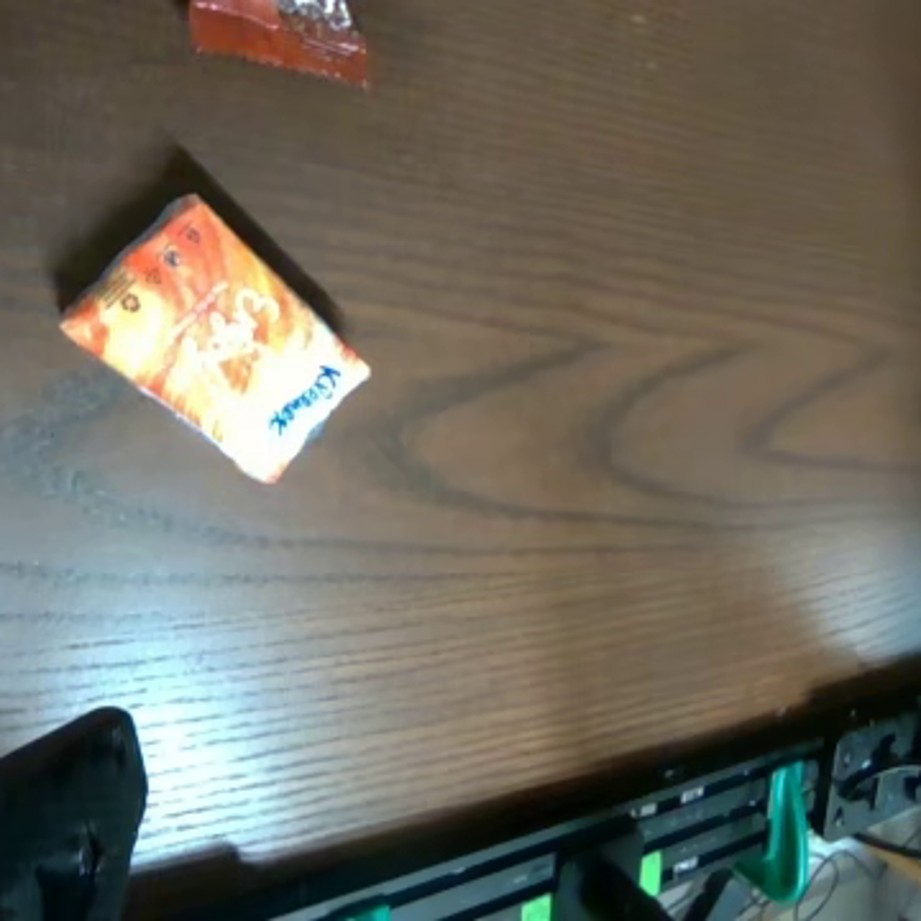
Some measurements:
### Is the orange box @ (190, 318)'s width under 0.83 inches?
no

